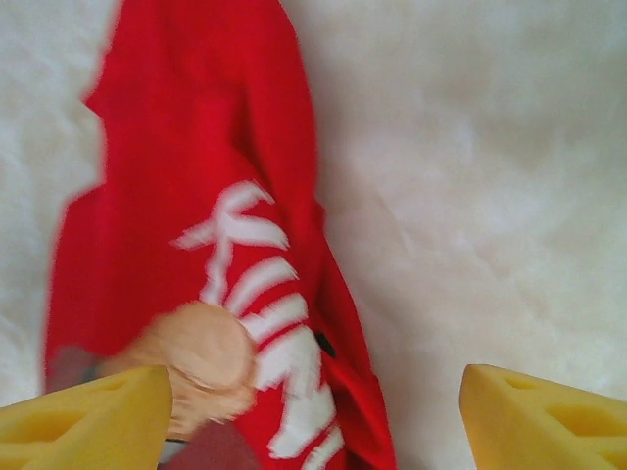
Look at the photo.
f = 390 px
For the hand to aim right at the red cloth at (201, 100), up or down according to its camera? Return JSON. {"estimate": "up"}
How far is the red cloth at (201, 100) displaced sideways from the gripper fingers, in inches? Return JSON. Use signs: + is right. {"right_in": -2.4}
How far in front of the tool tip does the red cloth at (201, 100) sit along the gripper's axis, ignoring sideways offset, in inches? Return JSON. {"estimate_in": 6.1}
